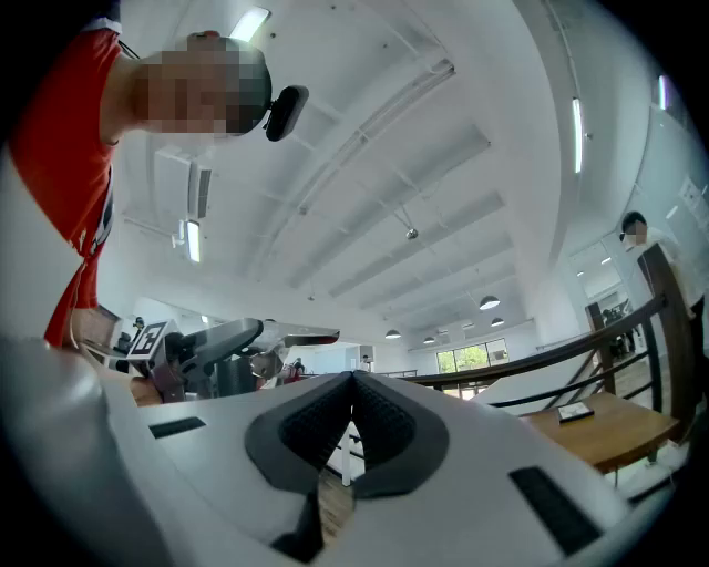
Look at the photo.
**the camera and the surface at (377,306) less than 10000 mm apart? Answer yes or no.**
yes

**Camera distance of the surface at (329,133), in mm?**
1630 mm

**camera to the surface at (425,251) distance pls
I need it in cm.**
397.6 cm

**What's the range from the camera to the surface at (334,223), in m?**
3.021 m

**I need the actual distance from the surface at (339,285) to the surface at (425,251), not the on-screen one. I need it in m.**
2.851 m

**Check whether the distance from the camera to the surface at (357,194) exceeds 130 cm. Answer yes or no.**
yes

